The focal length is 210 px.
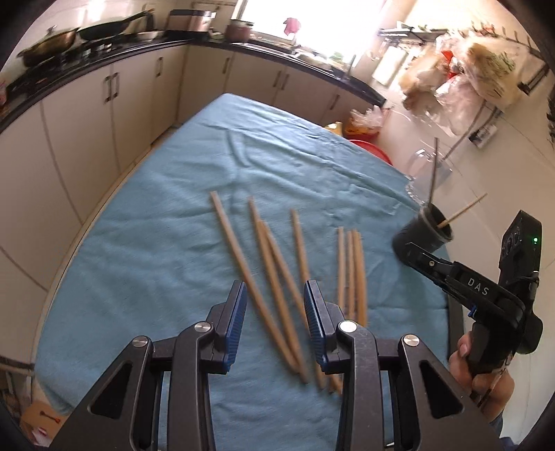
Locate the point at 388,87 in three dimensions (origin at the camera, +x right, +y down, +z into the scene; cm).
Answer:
(80.9, -103.0, 111.5)

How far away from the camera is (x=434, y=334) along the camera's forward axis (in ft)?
0.867

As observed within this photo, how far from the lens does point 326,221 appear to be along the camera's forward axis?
0.323m

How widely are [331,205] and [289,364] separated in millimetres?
255

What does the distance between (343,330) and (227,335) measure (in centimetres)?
4.5

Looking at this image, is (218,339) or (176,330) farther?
(176,330)

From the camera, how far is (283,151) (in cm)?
40.0

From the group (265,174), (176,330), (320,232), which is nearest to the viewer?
(176,330)

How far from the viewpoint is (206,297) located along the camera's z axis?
0.638ft

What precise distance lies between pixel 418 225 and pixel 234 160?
32.7 cm

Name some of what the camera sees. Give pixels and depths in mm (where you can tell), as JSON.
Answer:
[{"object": "teal cloth", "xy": [167, 215], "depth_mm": 229}, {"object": "red basin", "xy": [371, 147]}, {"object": "dark cup", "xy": [425, 231], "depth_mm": 287}]

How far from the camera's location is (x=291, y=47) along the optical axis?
1237 mm

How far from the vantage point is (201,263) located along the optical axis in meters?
0.214

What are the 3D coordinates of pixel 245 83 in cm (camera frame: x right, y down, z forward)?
(-20.6, -101.5, 120.3)

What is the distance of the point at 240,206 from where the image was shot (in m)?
0.278

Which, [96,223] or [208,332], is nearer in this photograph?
[208,332]

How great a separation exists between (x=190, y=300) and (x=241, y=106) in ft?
1.572

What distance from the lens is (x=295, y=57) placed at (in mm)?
1161
